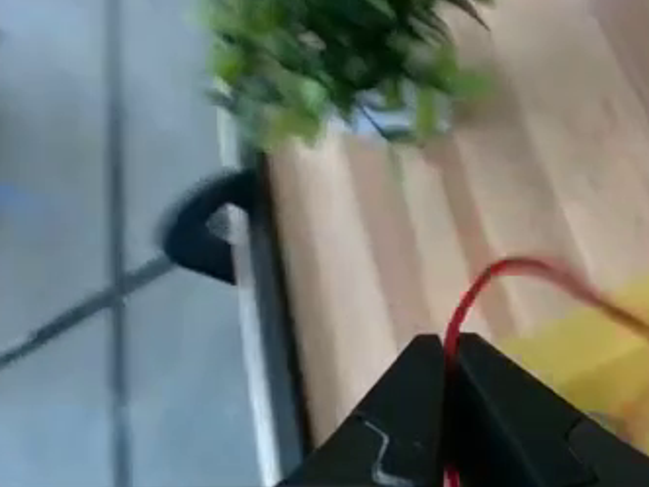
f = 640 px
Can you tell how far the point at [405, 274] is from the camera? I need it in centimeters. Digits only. 37.9
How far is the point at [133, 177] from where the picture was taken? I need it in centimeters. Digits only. 239.6
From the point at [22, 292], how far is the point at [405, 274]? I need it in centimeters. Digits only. 259.1
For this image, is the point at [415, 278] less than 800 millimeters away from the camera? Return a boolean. true
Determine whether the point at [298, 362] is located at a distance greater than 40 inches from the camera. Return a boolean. false
